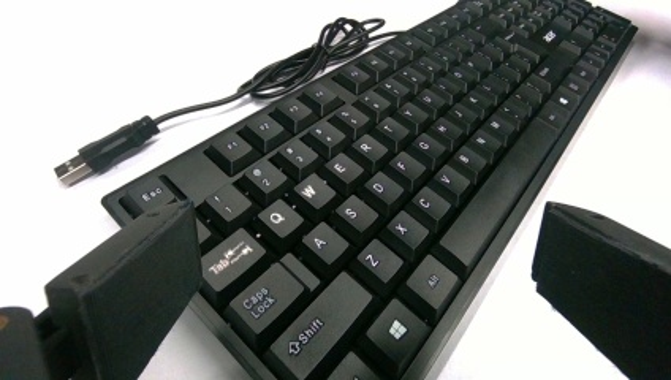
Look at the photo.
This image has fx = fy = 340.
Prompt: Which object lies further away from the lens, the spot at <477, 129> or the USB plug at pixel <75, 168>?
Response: the spot at <477, 129>

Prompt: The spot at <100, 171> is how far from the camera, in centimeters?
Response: 15.8 cm

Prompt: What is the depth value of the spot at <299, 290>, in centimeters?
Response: 11.7 cm

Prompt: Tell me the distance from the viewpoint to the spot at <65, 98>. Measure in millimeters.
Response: 184 mm

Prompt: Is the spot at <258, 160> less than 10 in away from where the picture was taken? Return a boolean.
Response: true

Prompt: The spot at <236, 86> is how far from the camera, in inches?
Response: 8.3 in

